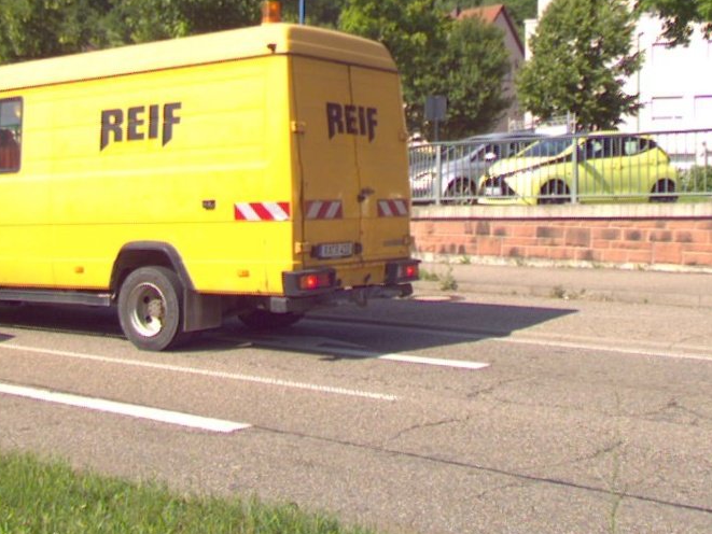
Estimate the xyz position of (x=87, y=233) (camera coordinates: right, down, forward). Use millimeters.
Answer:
(-2511, -307, 9843)

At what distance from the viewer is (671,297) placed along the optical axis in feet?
41.8

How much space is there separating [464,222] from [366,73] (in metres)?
7.87

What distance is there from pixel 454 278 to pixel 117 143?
5710 millimetres

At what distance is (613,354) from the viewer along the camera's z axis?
9.35 m

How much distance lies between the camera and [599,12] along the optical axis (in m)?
39.8

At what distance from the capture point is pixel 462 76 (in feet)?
166

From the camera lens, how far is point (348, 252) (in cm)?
919

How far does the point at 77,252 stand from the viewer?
32.7 ft

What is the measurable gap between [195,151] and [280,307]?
151 centimetres

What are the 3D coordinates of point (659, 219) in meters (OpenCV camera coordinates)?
(4.22, -0.68, 15.62)

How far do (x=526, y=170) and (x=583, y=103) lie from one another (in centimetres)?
2380

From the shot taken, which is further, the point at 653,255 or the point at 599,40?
the point at 599,40

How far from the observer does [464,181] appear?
1748cm

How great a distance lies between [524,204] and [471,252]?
1.19m

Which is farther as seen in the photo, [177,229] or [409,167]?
[409,167]

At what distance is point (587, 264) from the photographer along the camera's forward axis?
53.0 ft

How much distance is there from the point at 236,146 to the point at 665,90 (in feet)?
170

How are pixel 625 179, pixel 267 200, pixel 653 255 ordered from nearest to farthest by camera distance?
pixel 267 200 → pixel 653 255 → pixel 625 179

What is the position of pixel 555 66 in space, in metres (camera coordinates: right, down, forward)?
(7.02, -7.00, 38.80)

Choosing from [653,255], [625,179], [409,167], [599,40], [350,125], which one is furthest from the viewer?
[599,40]

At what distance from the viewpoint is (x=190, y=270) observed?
30.1 ft

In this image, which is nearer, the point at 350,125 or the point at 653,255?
the point at 350,125
